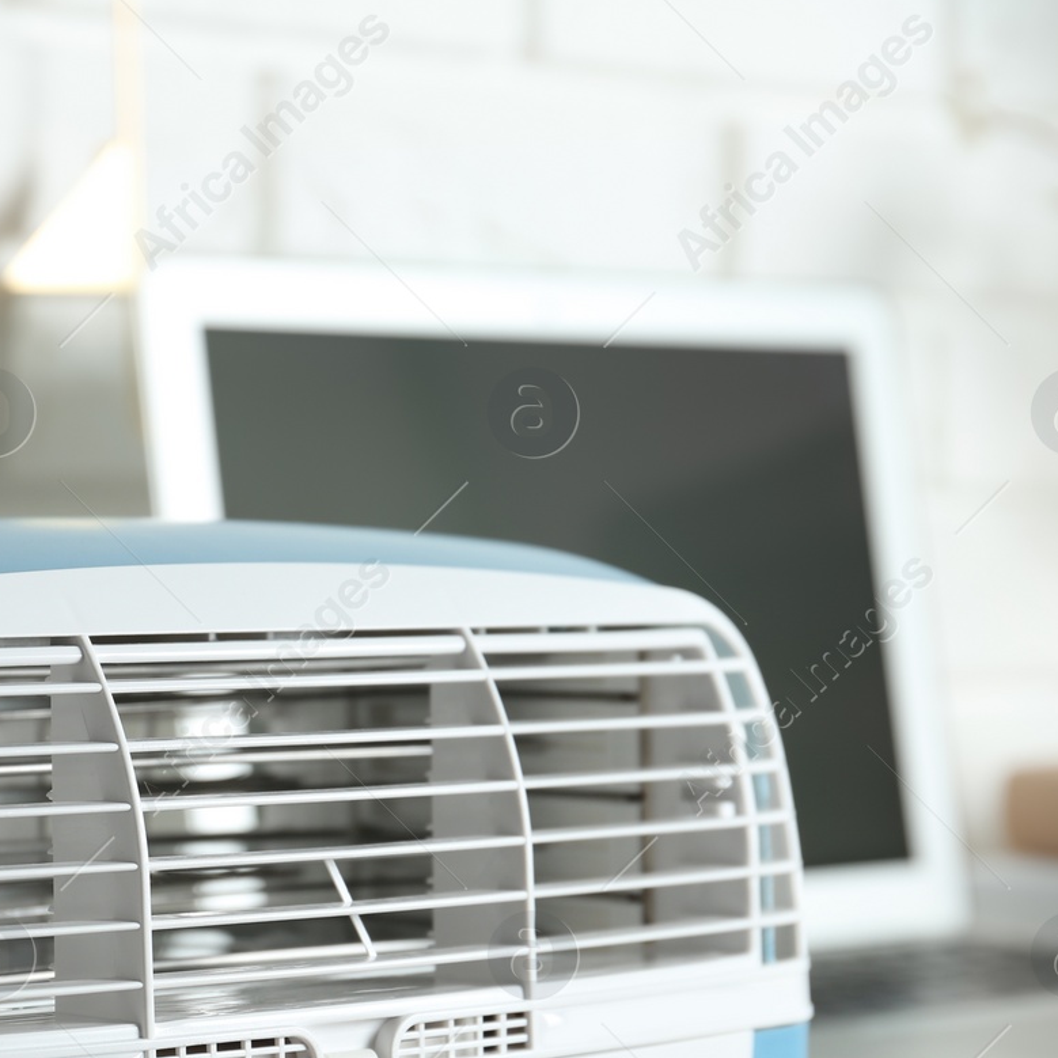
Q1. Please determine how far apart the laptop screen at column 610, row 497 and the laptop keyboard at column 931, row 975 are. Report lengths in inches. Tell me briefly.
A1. Somewhere around 7.9 inches.

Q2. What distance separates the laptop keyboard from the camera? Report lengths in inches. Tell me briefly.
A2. Roughly 42.2 inches from the viewpoint.

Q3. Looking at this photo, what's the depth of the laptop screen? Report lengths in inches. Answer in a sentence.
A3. The camera is 42.5 inches from the laptop screen.

